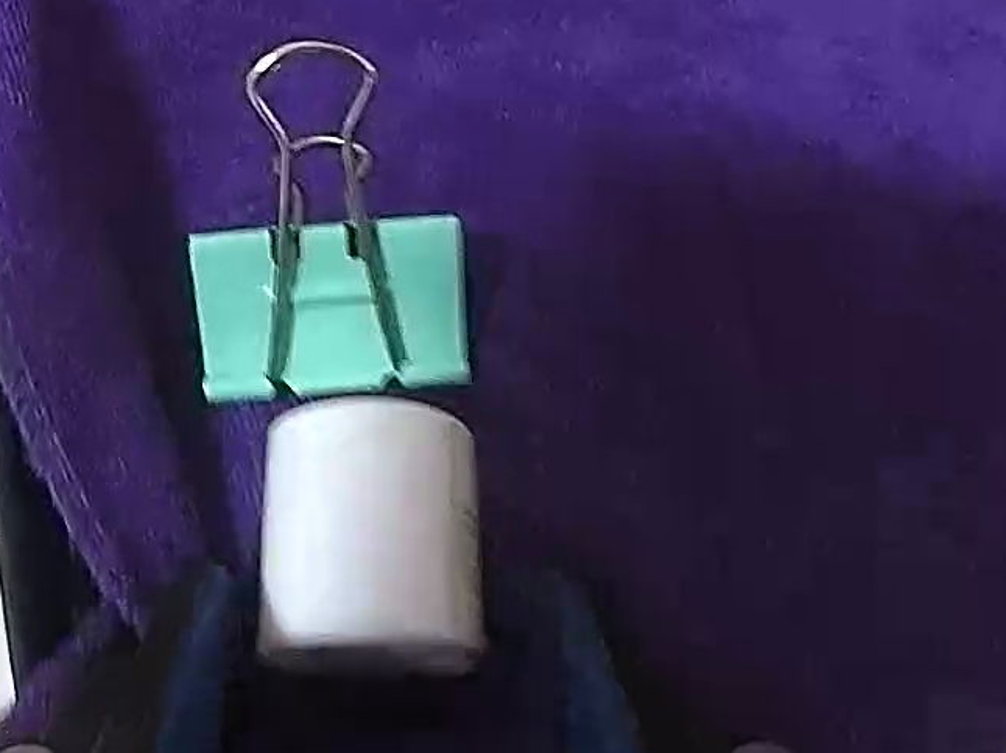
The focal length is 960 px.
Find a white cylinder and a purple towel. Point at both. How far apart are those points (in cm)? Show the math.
White cylinder: at (371, 545), depth ≈ 11.4 cm
Purple towel: at (717, 73), depth ≈ 18.6 cm
Gap in the image plane ≈ 10.7 cm
Depth gap = 18.6 − 11.4 = 7.2 cm
Distance = √(gap in the image plane² + depth gap²) = √(10.7² + 7.2²) = 12.9 cm
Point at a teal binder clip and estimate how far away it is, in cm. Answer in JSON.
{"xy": [329, 305], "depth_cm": 14.5}
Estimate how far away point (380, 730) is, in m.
0.125
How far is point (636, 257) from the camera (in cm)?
16.4
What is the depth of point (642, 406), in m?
0.150
